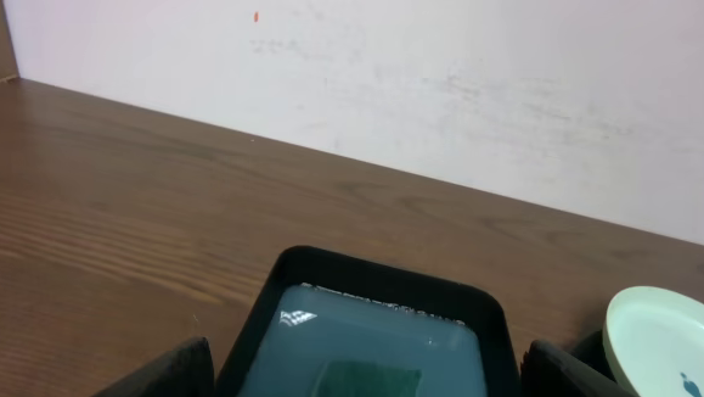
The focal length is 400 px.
Wrist camera view: which way, up or down, to aim the gripper at the sponge at (365, 396)? Answer: down
In the approach direction, what's the distance between the fingertips and the sponge at (365, 396)? [centimeters] Answer: 11.6 cm
